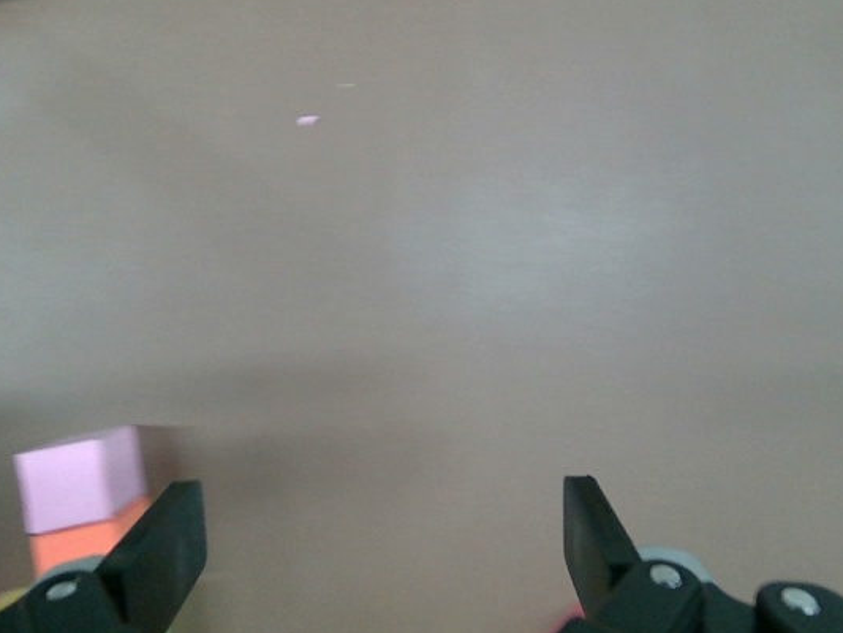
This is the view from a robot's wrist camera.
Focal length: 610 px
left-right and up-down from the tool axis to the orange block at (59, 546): Left by 258 millimetres; down by 182 millimetres
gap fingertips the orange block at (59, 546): 415 millimetres
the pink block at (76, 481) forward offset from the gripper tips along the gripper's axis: 280 millimetres
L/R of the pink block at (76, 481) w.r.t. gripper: Left
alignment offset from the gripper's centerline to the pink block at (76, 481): Left by 249 millimetres; down by 137 millimetres
